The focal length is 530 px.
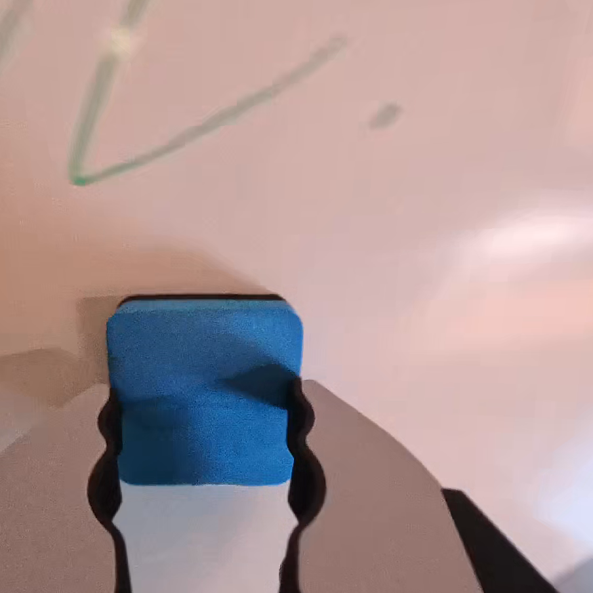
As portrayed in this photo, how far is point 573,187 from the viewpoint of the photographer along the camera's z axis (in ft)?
0.539

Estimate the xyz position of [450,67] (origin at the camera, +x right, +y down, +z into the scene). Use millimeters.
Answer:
(35, -52, 156)

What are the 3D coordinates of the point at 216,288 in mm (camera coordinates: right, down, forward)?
(-24, 0, 154)

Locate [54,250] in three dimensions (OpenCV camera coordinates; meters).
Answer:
(-0.069, -0.012, 0.147)

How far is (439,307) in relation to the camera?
0.164 m

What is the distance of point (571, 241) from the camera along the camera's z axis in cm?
16.6

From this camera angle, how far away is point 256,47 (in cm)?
14.9

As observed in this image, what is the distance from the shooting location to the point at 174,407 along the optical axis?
0.439 ft

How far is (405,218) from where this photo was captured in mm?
159

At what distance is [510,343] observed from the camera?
6.63 inches

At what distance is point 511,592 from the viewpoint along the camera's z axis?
0.237 ft

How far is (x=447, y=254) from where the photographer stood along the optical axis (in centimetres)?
16.2
